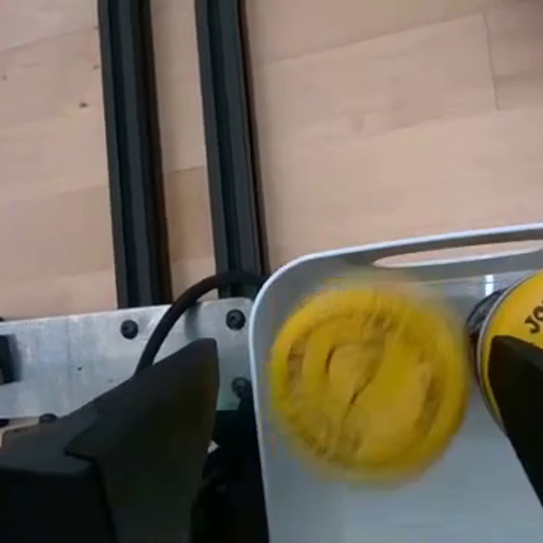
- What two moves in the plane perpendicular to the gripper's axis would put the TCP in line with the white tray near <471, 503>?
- 6.2 centimetres right, 10.7 centimetres down.
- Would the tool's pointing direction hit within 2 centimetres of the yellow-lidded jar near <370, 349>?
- Yes.
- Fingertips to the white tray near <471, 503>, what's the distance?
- 14.0 centimetres.
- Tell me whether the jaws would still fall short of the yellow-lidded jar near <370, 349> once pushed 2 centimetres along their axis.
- No.
